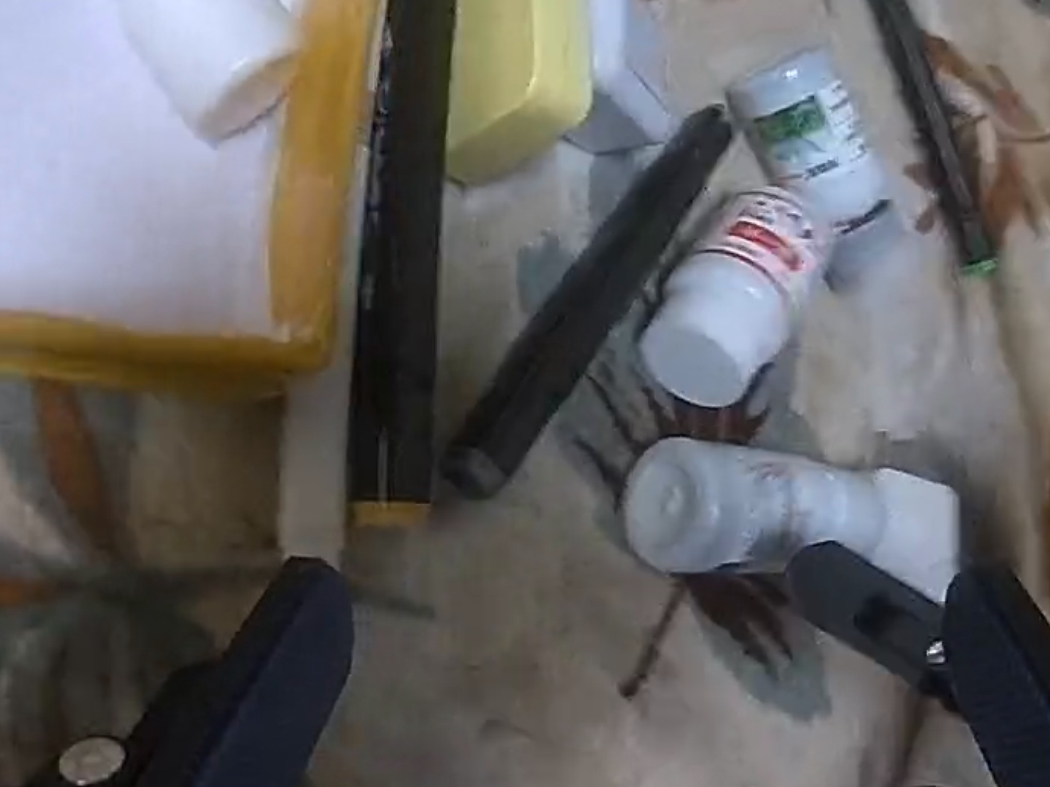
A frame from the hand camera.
The real-world length of the bottle seen at (735, 293) comes to approximately 2.5 in.
Width-wise, the bottle seen at (735, 293) comes in at 1.3 in.
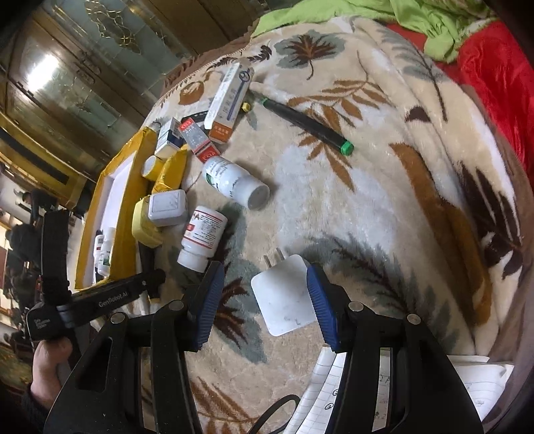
Width-wise, the white pill bottle seen at (204, 229) comes in at 1.3 in.
